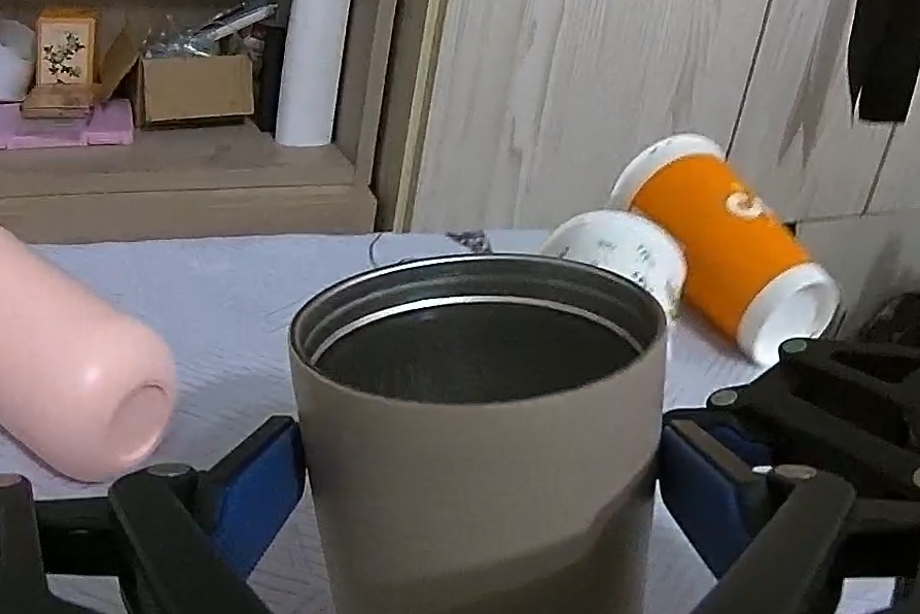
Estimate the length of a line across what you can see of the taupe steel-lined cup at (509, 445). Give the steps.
Real size ≈ 6.1 cm
Edges: (304, 445), (658, 445)
Size in the image = 658 - 304 = 354 px
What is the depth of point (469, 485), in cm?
11.3
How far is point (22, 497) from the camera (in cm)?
8.3
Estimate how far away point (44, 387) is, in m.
0.210
